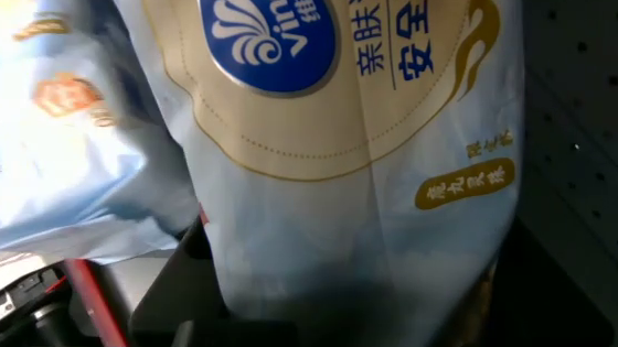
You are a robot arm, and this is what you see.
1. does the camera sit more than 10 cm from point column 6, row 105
yes
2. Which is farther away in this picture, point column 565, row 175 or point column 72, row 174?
point column 565, row 175
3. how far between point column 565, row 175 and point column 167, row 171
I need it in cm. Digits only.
25
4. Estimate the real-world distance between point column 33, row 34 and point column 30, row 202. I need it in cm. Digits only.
7
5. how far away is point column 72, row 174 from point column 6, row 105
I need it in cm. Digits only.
4
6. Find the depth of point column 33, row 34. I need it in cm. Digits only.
14
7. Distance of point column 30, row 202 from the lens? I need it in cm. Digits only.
13
